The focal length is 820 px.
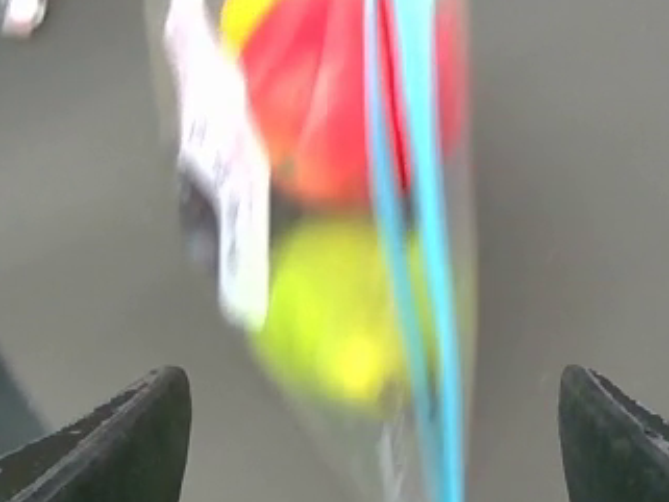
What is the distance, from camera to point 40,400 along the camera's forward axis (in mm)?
386

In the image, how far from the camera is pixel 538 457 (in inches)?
14.38

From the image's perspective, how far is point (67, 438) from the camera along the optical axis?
0.107 m

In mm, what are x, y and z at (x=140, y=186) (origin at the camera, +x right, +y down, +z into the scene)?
(-98, -33, 426)

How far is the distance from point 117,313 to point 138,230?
0.145 ft

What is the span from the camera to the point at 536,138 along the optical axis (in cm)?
42.8

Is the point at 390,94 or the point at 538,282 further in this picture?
the point at 538,282

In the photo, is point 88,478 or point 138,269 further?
point 138,269

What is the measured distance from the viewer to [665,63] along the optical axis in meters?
0.443

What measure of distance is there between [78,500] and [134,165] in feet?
1.156

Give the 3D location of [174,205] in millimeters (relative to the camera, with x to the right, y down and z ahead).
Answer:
(-80, -23, 421)

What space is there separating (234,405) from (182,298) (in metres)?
0.059

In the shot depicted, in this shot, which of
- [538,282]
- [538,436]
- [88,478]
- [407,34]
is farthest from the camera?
[538,282]

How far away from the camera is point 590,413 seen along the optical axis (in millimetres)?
123

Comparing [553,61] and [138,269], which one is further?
[553,61]

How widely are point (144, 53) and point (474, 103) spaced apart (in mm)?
182

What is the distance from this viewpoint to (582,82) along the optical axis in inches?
17.34

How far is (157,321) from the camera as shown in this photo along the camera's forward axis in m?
0.399

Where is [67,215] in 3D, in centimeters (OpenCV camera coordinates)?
(-13.3, -1.8, 42.2)

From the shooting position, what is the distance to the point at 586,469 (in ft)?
0.408

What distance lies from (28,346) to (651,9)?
380mm

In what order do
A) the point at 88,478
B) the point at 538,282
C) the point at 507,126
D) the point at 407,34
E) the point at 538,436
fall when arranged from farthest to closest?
1. the point at 507,126
2. the point at 538,282
3. the point at 538,436
4. the point at 407,34
5. the point at 88,478

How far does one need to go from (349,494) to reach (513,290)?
0.126m
